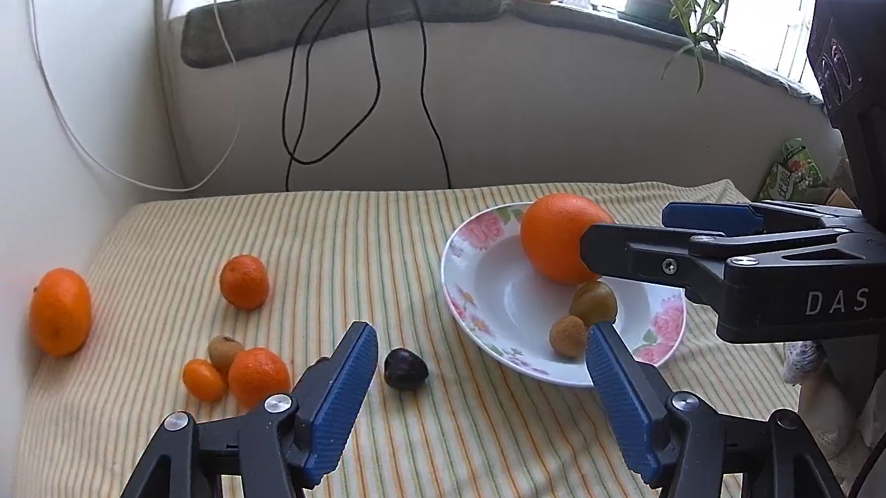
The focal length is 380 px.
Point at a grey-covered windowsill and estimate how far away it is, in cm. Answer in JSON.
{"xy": [258, 27], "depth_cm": 35.0}
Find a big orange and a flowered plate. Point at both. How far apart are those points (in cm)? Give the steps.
Big orange: at (555, 221), depth ≈ 25.7 cm
Flowered plate: at (504, 304), depth ≈ 25.8 cm
Offset across the image ≈ 6.7 cm
Depth offset = 25.8 - 25.7 = 0.1 cm
Total distance = √(offset across the image² + depth offset²) = √(6.7² + 0.1²) = 6.7 cm
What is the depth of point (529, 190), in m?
0.398
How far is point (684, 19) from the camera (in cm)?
39.2
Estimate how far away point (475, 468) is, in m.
0.166
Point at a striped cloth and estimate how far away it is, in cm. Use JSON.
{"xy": [487, 492], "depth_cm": 15.6}
